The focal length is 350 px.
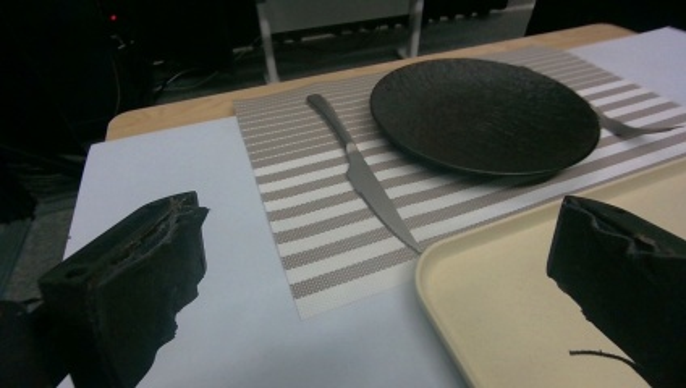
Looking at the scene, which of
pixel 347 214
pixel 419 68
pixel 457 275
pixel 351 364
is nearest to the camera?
pixel 351 364

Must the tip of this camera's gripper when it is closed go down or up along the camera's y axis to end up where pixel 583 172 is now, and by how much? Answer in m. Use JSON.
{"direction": "up", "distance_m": 0.027}

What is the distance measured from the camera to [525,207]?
27.0 cm

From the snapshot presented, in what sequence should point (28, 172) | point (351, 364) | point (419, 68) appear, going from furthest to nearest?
point (28, 172) → point (419, 68) → point (351, 364)

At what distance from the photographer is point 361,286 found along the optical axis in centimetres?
22.4

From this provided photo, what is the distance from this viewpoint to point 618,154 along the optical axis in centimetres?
31.7

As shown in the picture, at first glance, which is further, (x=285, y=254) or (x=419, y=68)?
(x=419, y=68)

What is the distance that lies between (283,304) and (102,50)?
1.301 meters

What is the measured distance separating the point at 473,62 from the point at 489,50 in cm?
15.6

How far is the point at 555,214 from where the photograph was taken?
25.5cm

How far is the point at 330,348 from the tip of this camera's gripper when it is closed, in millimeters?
115

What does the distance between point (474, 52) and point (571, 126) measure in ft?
0.855

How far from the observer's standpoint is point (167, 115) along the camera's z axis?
1.366 feet

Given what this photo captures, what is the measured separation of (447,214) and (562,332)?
0.342 feet

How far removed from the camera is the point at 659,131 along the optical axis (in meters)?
0.338

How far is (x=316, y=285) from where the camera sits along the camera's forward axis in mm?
225

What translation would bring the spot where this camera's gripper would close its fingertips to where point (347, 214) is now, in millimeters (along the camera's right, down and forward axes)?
(-7, 7, 155)

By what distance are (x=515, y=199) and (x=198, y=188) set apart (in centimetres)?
25.8

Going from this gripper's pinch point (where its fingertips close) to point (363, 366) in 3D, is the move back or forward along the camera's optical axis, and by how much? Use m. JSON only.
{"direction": "forward", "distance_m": 0.076}

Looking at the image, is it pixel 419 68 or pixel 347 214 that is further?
pixel 419 68

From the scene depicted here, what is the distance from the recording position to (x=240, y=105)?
1.312 ft

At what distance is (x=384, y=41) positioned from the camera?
2150mm

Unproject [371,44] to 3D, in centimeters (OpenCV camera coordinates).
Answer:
(16.9, -90.8, 211.6)

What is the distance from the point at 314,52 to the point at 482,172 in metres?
1.971

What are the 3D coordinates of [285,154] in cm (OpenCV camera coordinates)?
(-5.3, -3.7, 32.4)

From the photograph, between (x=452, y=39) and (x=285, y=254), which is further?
(x=452, y=39)

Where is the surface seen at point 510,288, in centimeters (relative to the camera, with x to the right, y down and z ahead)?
(10.4, 5.8, 21.7)
